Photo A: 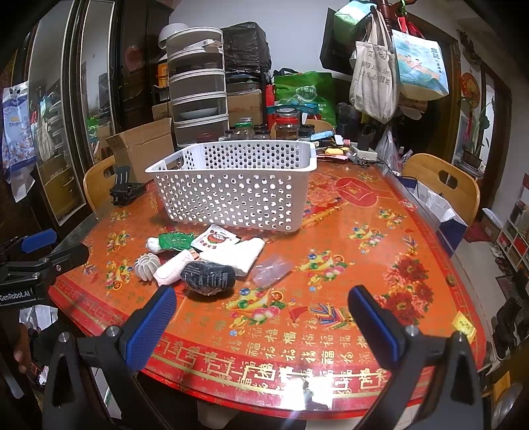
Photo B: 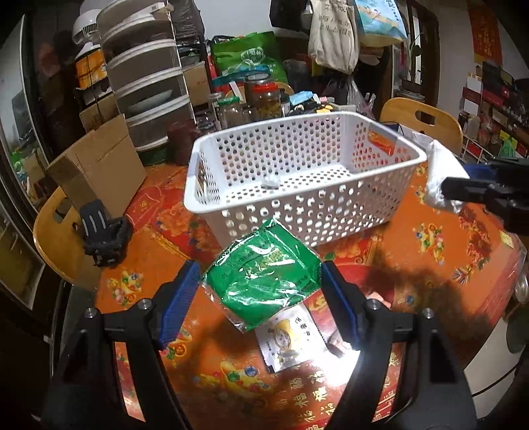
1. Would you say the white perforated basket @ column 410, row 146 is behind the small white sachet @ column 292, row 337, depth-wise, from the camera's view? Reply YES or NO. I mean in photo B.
YES
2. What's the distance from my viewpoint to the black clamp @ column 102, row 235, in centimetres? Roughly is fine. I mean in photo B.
around 28 centimetres
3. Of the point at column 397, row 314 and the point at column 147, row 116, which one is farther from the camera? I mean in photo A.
the point at column 147, row 116
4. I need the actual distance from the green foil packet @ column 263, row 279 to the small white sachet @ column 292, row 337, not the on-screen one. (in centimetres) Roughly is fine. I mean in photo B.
around 13 centimetres
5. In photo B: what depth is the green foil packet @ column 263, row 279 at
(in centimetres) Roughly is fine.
around 11 centimetres
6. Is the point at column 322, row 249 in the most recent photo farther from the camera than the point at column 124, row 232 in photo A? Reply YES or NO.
NO
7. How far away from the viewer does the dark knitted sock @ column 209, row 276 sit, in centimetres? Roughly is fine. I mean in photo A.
around 23 centimetres
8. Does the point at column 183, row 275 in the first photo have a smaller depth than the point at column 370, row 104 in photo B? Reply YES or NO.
YES
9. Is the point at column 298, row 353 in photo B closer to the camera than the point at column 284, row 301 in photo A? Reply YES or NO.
YES
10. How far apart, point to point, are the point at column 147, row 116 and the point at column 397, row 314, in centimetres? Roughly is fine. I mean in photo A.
around 154 centimetres
